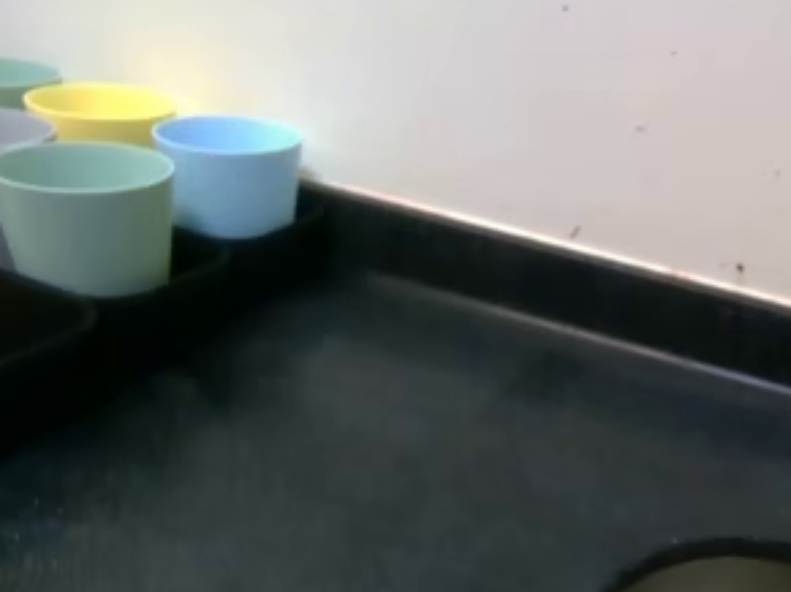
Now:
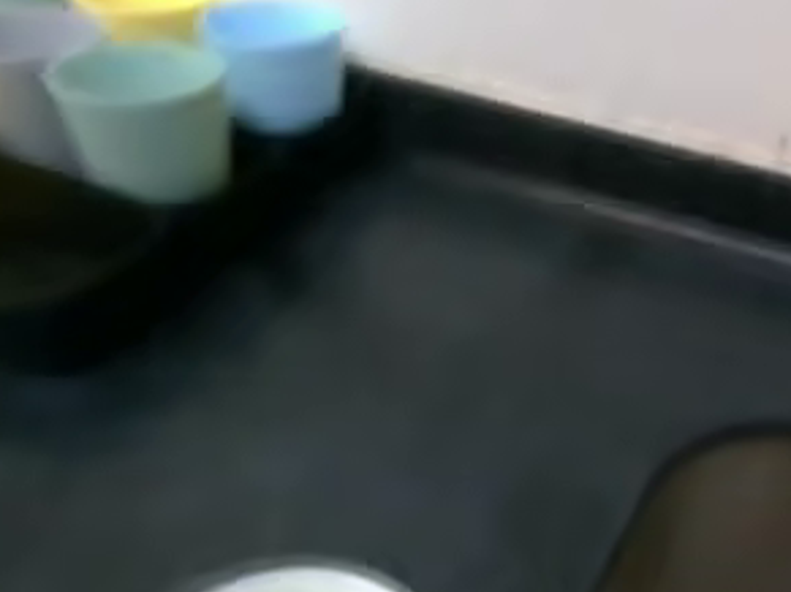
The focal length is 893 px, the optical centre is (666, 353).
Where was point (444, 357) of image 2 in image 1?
[382, 465]
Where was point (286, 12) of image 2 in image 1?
[244, 127]
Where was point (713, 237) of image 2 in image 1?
[668, 359]
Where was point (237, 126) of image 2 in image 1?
[181, 227]
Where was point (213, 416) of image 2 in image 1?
[118, 519]
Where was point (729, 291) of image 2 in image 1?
[685, 410]
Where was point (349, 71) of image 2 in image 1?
[304, 187]
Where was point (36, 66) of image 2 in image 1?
out of view
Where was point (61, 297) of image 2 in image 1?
out of view
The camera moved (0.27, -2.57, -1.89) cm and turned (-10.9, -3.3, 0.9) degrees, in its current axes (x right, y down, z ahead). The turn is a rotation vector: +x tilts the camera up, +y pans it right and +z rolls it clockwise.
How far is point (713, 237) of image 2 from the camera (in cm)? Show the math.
In image 1: (668, 359)
Lens distortion: small
Without the rotation = (668, 359) rotated by (10.9, 3.3, -0.9) degrees = (719, 187)
Disparity in y = 187 − 237 = -50 px
Pixels from centre = 187 − 353 = -166 px
Depth = (focal length × move down − pixels from centre × move ahead) / disparity = (893 × (-2.57) − (-166) × (-1.89)) / (-50) = (-2295.01 − 313.74) / (-50) = -2608.75 / (-50) = 52.2 cm
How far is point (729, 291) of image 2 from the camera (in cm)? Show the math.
In image 1: (685, 410)
Lens distortion: small
Without the rotation = (685, 410) rotated by (10.9, 3.3, -0.9) degrees = (737, 239)
Disparity in y = 239 − 291 = -52 px
Pixels from centre = 239 − 353 = -114 px
Depth = (focal length × move down − pixels from centre × move ahead) / disparity = (893 × (-2.57) − (-114) × (-1.89)) / (-52) = (-2295.01 − 215.46) / (-52) = -2510.47 / (-52) = 48.3 cm
